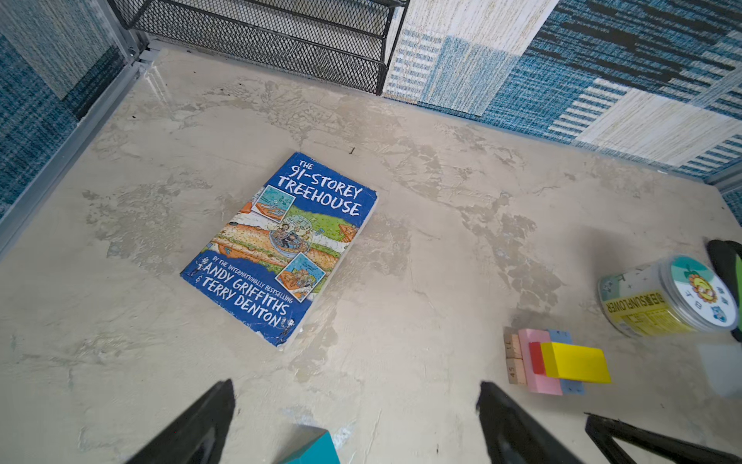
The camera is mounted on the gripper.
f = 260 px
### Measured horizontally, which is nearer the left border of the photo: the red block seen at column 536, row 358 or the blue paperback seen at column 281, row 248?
the blue paperback

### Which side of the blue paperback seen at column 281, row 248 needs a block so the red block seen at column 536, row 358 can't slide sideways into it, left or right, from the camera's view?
right

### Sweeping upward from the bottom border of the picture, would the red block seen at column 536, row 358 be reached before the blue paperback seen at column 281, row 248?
yes

